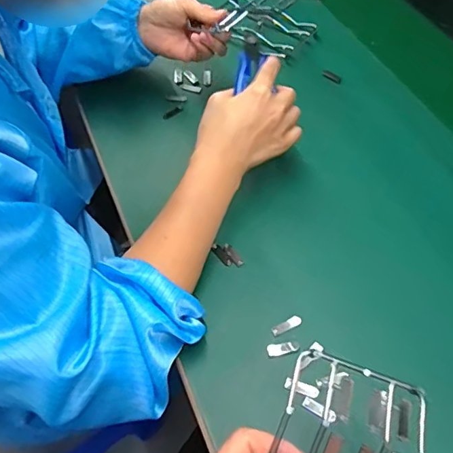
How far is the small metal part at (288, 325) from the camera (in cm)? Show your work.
Endpoints: (272, 334), (301, 318)
Actual size ~ 2.9 cm
Size in pixels = sqrt((301 - 272)**2 + (334 - 318)**2) = 33 px
Focal length ~ 490 px
Depth = focal length * actual size / size in pixels = 490 * 2.9 / 33 = 43.1 cm
